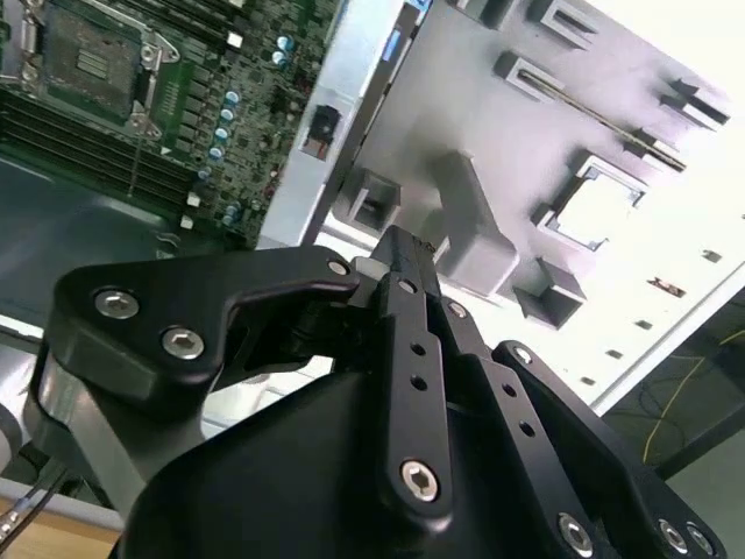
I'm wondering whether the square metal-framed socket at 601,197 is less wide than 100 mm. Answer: yes
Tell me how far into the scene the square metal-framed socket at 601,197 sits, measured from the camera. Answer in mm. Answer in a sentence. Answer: The camera is separated from the square metal-framed socket at 601,197 by 334 mm.
